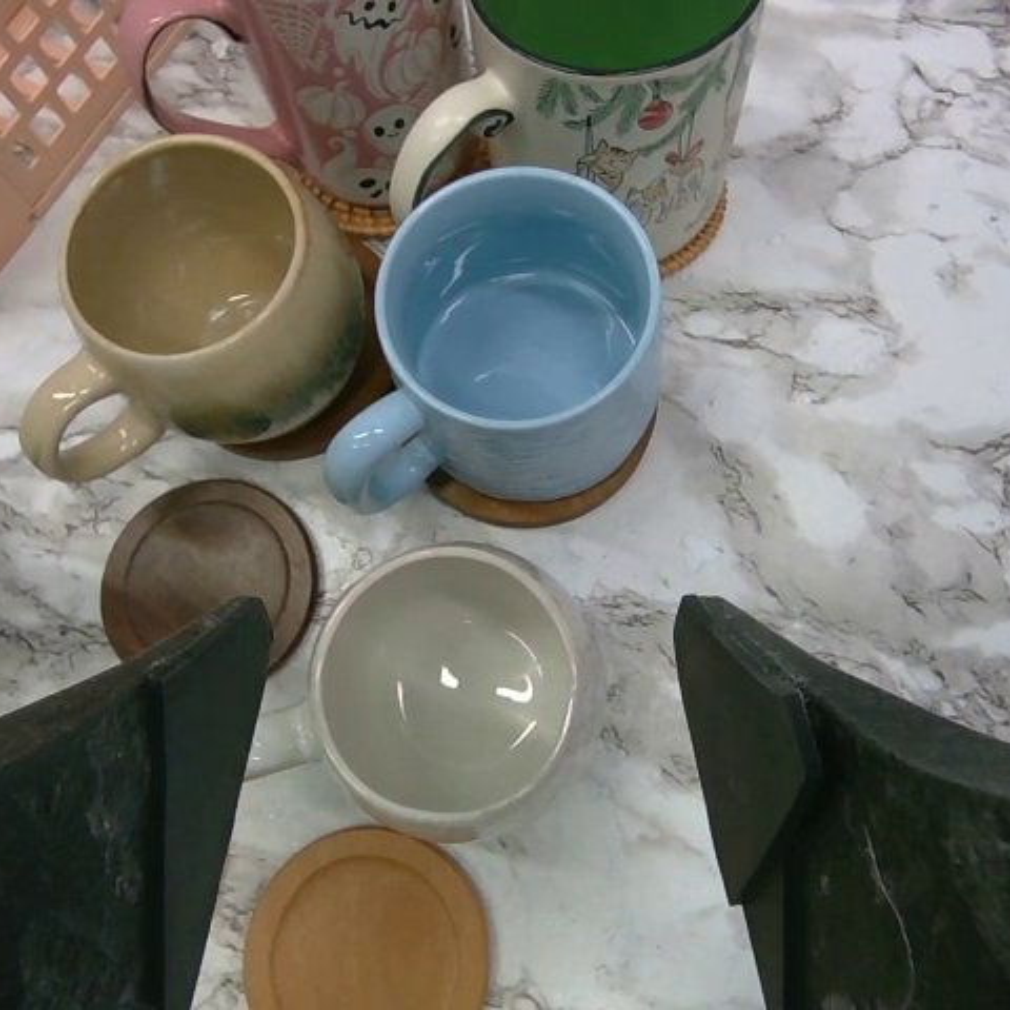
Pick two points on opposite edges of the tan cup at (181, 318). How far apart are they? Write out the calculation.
True size ≈ 9.9 cm
Edge pixels: (61, 290), (356, 359)
Apparent size = sqrt((356 - 61)^2 + (359 - 290)^2) = 303 px
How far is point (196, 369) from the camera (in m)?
0.27
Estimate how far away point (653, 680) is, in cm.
32.3
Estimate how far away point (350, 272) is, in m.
0.30
